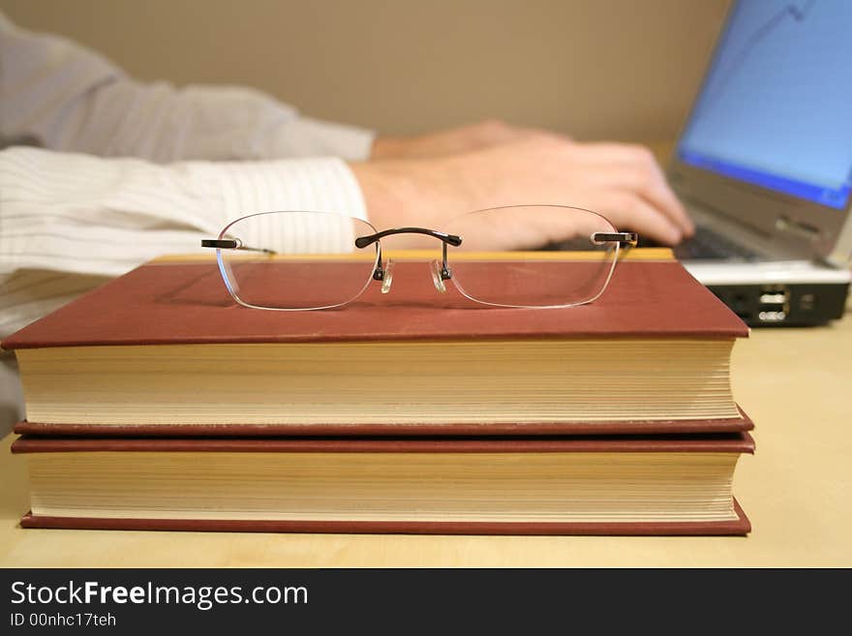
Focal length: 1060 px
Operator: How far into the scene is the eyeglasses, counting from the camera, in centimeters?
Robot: 36.1 centimeters.
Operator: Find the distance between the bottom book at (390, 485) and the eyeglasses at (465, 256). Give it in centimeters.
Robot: Estimated: 9.1 centimeters.
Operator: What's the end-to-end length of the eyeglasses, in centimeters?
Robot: Approximately 13.9 centimeters.
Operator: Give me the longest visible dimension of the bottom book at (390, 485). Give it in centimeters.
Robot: It's about 20.3 centimeters long.
